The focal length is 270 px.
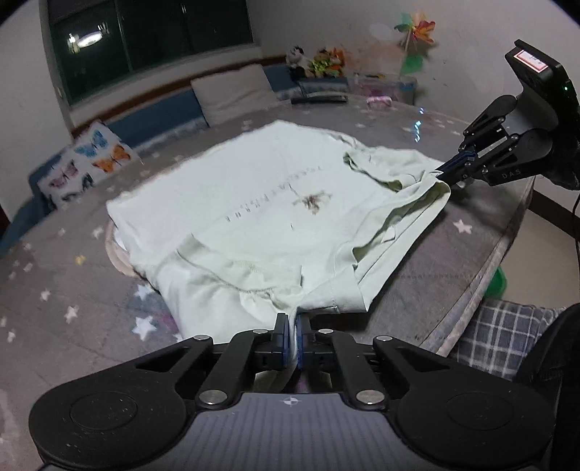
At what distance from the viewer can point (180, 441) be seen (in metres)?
0.04

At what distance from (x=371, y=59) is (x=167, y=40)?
6.366 ft

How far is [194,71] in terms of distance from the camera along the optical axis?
203.7cm

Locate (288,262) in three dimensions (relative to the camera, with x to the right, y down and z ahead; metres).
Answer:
(-0.003, 0.007, 0.223)

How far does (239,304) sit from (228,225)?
0.404 ft

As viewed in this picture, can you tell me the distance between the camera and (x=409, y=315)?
17.8 centimetres

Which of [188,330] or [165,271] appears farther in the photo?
[165,271]

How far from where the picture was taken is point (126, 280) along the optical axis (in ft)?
0.80

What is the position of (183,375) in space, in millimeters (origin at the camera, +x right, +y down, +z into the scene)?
(-32, 35, 69)

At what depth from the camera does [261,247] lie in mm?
247

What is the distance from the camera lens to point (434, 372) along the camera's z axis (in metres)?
0.07

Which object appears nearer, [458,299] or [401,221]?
[458,299]

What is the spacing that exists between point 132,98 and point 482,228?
2427 mm

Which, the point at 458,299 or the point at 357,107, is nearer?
the point at 458,299

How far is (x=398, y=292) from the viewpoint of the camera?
19.4 cm

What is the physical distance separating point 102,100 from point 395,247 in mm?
2630

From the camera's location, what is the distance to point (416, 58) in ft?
3.87

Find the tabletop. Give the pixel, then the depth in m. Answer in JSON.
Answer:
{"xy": [453, 261], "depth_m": 0.208}
